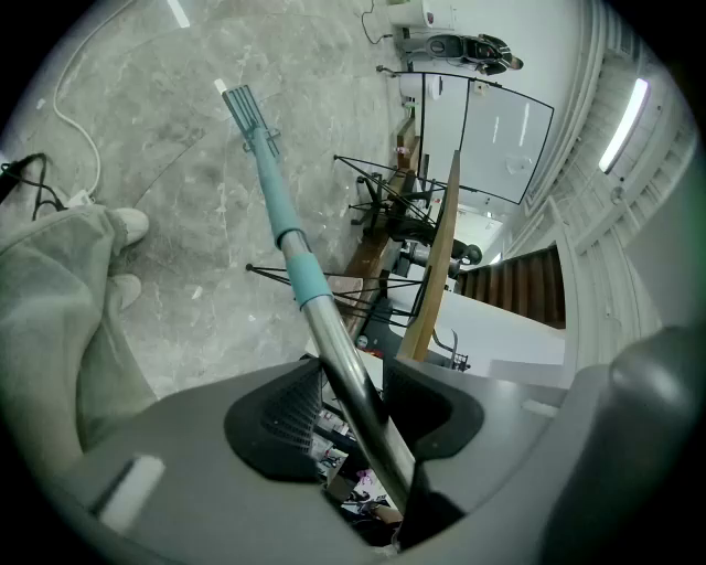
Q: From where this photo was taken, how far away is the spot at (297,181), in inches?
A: 29.8 in
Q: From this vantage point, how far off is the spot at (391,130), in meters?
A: 1.593 m
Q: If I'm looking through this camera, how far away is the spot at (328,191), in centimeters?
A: 100.8 cm
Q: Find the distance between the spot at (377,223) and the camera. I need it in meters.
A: 1.818 m
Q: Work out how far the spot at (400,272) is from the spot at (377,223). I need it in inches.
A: 38.6 in
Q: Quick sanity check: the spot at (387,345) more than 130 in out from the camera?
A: no
